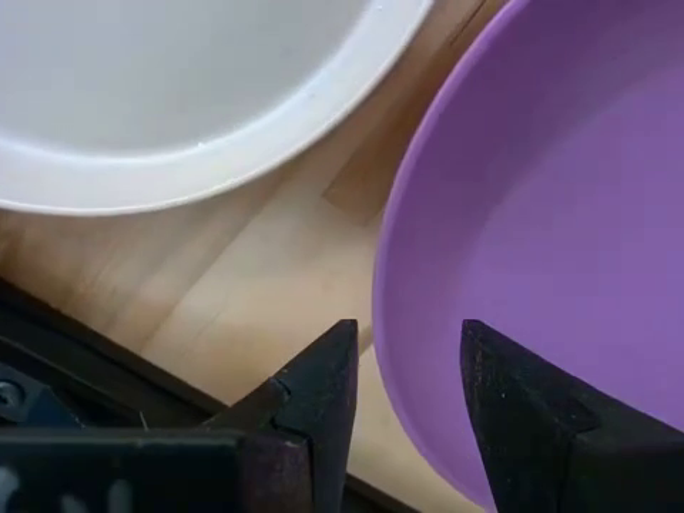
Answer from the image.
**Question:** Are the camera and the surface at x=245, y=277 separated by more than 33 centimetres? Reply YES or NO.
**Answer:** NO

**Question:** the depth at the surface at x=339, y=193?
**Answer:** 13.5 centimetres.

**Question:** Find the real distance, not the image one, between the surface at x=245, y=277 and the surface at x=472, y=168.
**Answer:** About 7.6 centimetres apart.

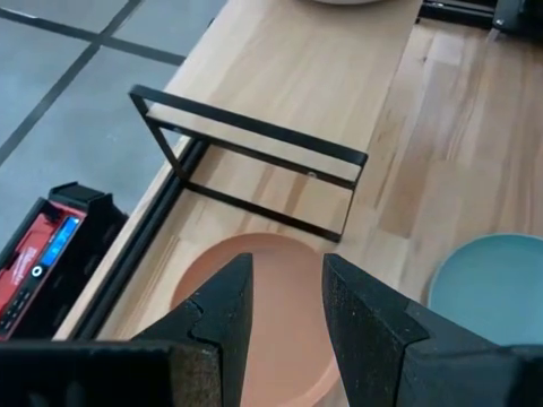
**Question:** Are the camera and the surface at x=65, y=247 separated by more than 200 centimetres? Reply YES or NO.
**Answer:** NO

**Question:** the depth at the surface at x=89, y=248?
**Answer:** 102.0 centimetres.

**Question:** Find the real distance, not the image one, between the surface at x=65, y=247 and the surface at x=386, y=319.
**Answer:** About 104.0 centimetres apart.

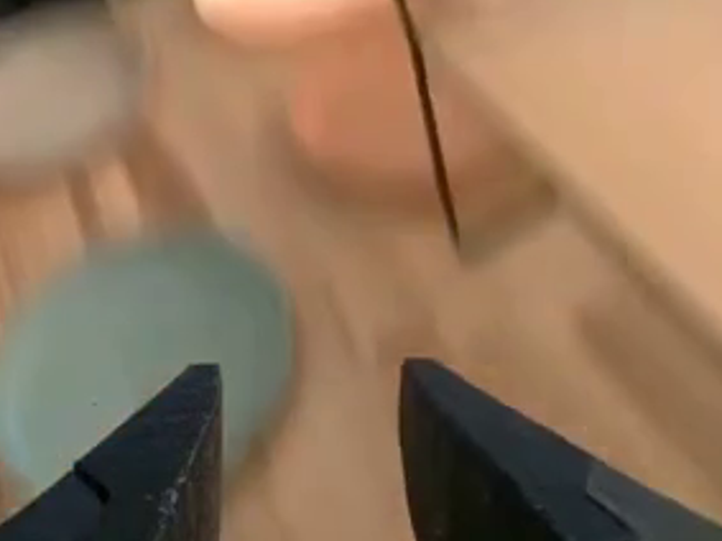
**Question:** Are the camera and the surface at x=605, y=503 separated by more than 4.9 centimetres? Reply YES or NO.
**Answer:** YES

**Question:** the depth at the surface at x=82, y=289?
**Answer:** 51.4 centimetres.

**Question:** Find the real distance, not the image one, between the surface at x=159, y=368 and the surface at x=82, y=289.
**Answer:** About 8.8 centimetres apart.

